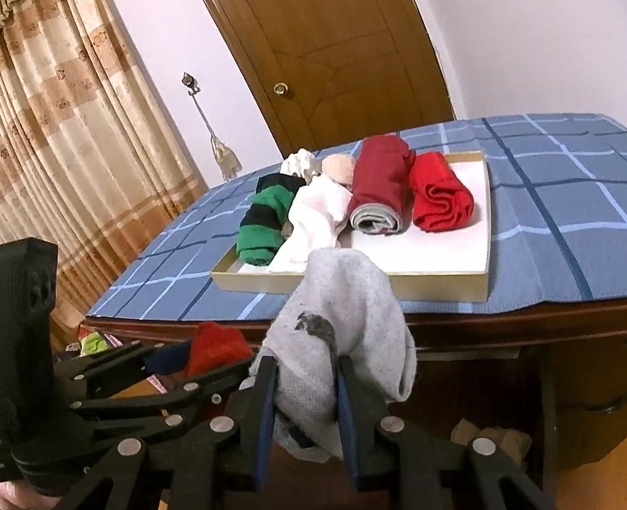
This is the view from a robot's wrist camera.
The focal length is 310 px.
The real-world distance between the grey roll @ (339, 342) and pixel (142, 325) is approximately 0.413 m.
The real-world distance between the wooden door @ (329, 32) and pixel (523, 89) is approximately 0.873 m.
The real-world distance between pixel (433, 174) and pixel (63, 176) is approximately 1.892 m.
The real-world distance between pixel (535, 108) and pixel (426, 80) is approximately 0.658 m.
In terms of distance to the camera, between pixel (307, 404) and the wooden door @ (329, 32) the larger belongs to the wooden door @ (329, 32).
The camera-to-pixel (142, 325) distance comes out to 0.408 m.
